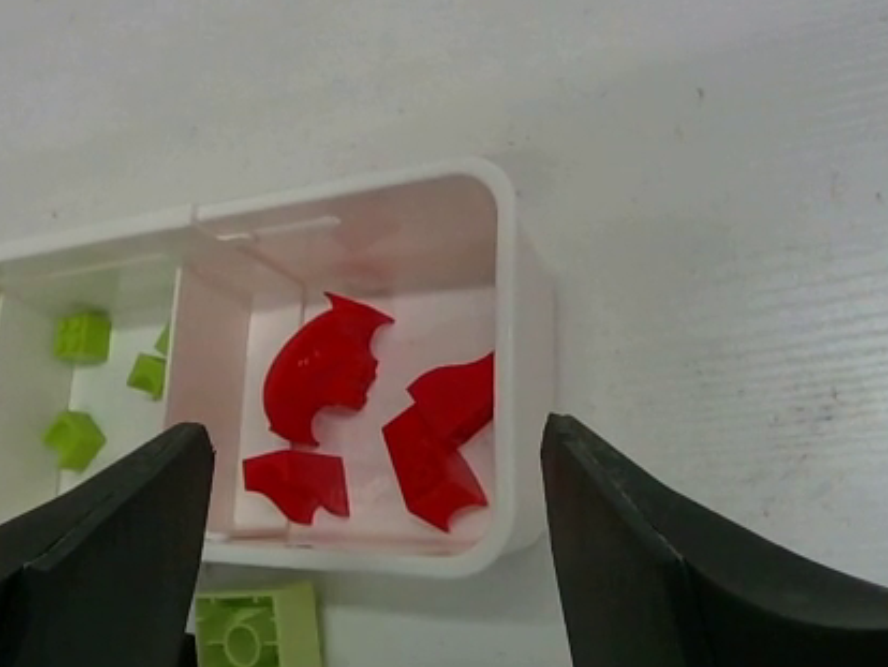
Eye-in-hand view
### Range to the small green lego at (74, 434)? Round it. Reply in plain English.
I'd estimate 12 in.

